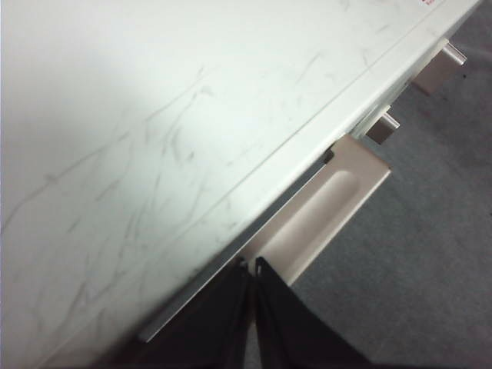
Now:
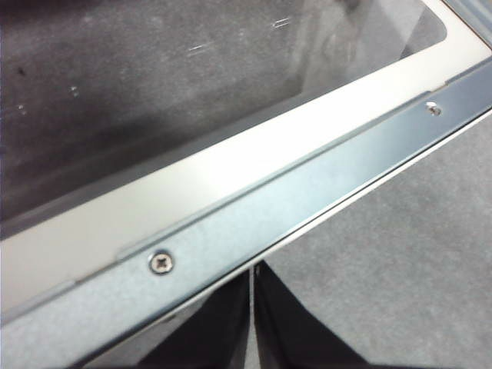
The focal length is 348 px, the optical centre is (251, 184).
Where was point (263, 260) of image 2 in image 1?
on the gripper
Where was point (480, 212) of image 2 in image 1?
[480, 333]
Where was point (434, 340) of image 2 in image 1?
out of view
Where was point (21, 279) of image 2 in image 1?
out of view
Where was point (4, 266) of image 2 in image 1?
out of view
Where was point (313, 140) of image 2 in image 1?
out of view
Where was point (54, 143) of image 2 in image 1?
out of view
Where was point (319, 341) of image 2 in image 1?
on the gripper
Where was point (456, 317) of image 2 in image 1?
out of view
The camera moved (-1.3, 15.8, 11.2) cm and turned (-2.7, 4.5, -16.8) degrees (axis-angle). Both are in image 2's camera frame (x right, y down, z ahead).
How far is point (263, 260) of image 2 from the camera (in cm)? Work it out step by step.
Same point in image 1: it moves with the camera, so can't triangulate
Depth by eye ≈ 11.5 cm
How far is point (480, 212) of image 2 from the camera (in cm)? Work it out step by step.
Same point in image 1: (480, 333)
Lens distortion: small
With the camera's turn undone = (480, 333) rotated by (2.7, -4.5, 16.8) degrees = (392, 360)
Disparity in y = 360 − 212 = 148 px
Pixels from centre = 360 − 184 = 176 px
Depth = (focal length × move down − pixels from centre × move ahead) / disparity = (348 × 15.8 − 176 × 11.2) / 148 = (5498.4 − 1971.2) / 148 = 3527.2 / 148 = 23.8 cm
